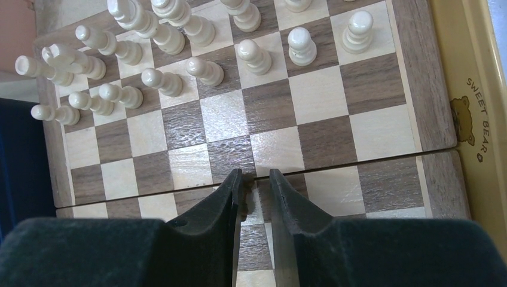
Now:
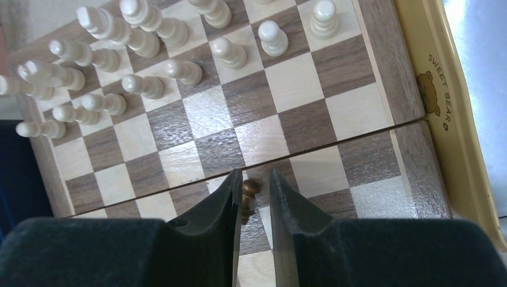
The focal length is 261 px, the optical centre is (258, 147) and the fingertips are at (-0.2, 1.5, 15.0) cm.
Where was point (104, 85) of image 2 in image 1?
[123, 77]
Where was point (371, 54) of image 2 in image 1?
[404, 74]
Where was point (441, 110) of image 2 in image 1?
[476, 140]
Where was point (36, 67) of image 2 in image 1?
[59, 50]
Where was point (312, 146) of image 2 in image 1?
[330, 164]
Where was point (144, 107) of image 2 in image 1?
[160, 103]
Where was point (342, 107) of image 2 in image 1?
[367, 127]
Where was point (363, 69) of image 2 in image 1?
[394, 89]
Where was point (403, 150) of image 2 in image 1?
[429, 180]
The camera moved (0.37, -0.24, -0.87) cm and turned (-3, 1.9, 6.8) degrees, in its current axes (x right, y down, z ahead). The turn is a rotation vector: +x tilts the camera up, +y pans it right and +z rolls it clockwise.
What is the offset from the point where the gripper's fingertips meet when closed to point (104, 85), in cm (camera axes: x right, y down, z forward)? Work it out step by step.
Match in image 1: (123, 77)
Lens distortion: small
Corrected for the turn = (123, 77) rotated by (3, -1.9, -6.8) degrees = (101, 78)
Parallax in y = 78 - 85 = -7 px, too small to triangulate
Estimated depth ≈ 19.4 cm
Right of the camera ≈ -11.6 cm
Down from the camera ≈ -4.7 cm
Offset = (right, down, depth) - fingertips = (-11.6, -4.7, 19.4) - (-0.2, 1.5, 15.0) = (-11.4, -6.2, 4.4) cm
Between the fingers? no
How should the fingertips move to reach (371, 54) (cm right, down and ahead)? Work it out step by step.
Match in image 1: (404, 74)
Lens distortion: small
Corrected for the turn = (404, 74) rotated by (3, -1.9, -6.8) degrees = (385, 44)
Parallax in x = 385 - 371 = 14 px
Pixels from centre = 385 - 258 = 127 px
Depth = (focal length × move right - pixels from centre × move ahead) / parallax = (261 × 0.37 - 127 × (-0.87)) / 14 = (96.57 - (-110.49)) / 14 = 207.06 / 14 = 14.8 cm
Right of the camera = (x - centre x) × depth / focal length = (371 - 258) × 14.8 / 261 = 6.4 cm
Down from the camera = (y - centre y) × depth / focal length = (54 - 147) × 14.8 / 261 = -5.3 cm
Offset = (right, down, depth) - fingertips = (6.4, -5.3, 14.8) - (-0.2, 1.5, 15.0) = (6.6, -6.8, -0.2) cm
Between the fingers? no
